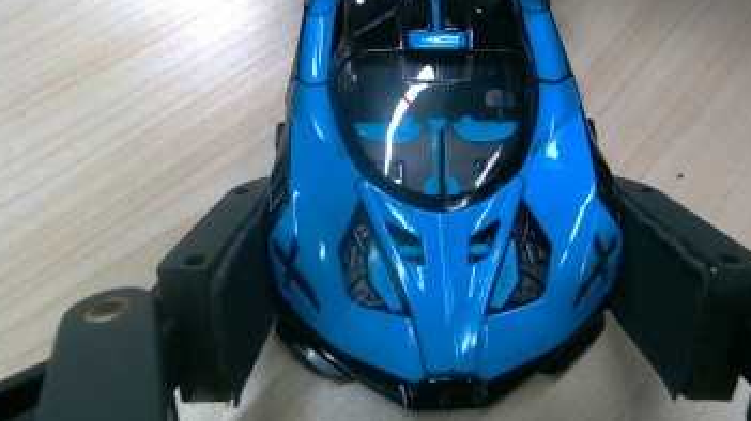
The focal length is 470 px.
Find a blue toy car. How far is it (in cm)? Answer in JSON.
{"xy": [446, 242], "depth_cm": 7.7}
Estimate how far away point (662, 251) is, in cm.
7.1
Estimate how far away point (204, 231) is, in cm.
7.1
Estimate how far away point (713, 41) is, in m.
0.14
